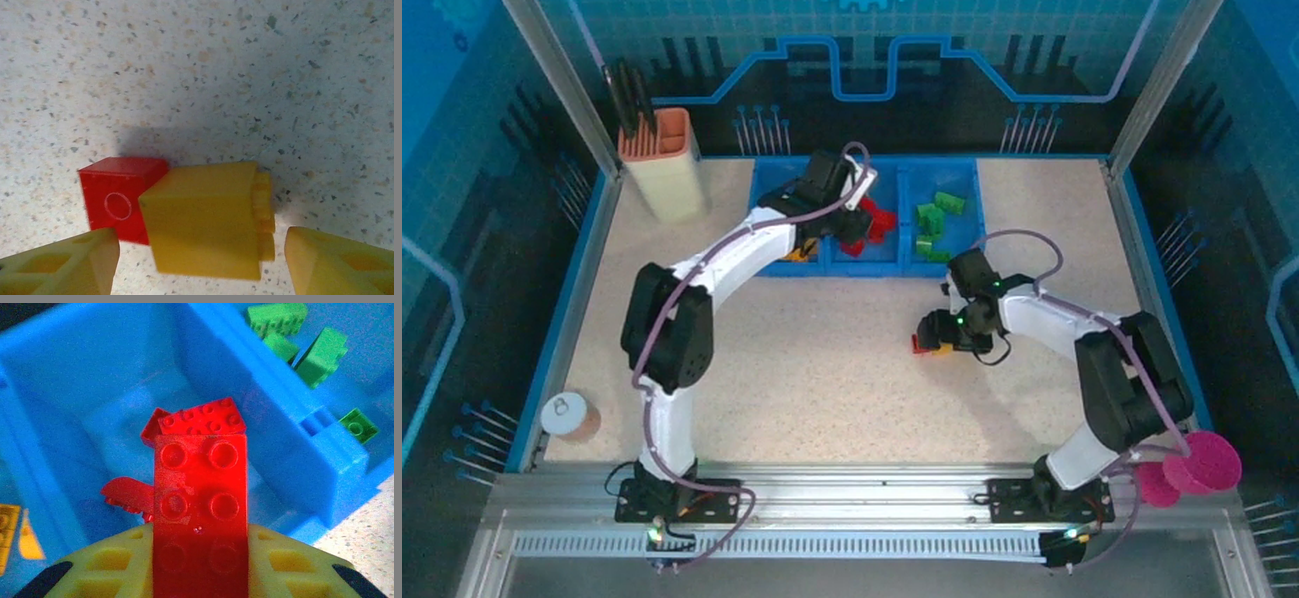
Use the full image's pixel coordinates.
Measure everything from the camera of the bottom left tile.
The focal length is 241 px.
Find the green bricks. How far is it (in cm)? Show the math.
Pixel: (320, 354)
Opposite edges: (310, 347), (337, 369)
Apparent size = sqrt((337 - 310)^2 + (369 - 347)^2) = 35 px
Actual size: about 2.7 cm
Depth = focal length * actual size / apparent size = 241 * 2.7 / 35 = 18.6 cm
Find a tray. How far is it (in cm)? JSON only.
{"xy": [68, 383], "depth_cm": 21.4}
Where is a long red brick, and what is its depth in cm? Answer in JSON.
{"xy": [200, 506], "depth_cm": 7.5}
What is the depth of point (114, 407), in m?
0.265
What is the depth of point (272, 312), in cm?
25.6
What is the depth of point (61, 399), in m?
0.223
